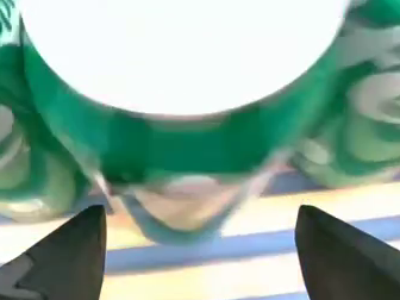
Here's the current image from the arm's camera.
jaw alignment to the green cans at pixel 188,73: Left: 1cm, up: 5cm.
the green cans at pixel 188,73 distance from viewpoint: 6cm.
